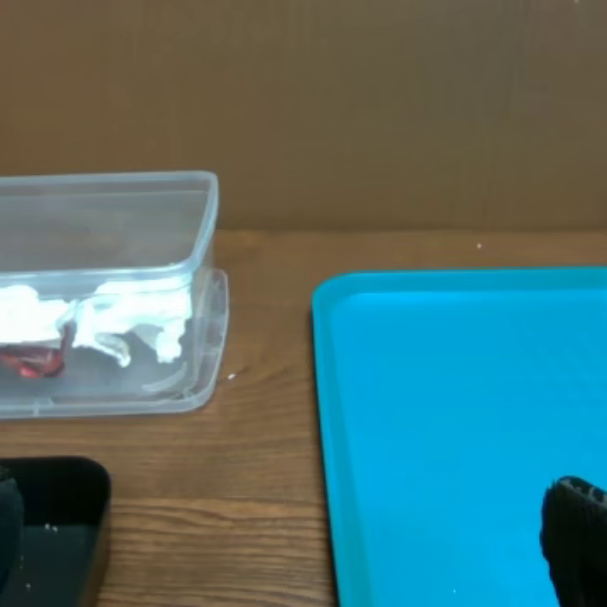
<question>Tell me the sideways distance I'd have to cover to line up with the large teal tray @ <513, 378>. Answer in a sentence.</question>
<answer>To be in line with the large teal tray @ <513, 378>, the fingertips should slide 16cm right.</answer>
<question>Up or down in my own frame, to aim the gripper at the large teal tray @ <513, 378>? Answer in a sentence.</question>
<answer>For pointing at the large teal tray @ <513, 378>, the required vertical shift in gripper coordinates is down.</answer>
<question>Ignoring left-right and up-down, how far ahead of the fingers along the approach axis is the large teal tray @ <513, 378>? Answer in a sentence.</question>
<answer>In the gripper's forward direction, the gap from the tips to the large teal tray @ <513, 378> measures 25cm.</answer>
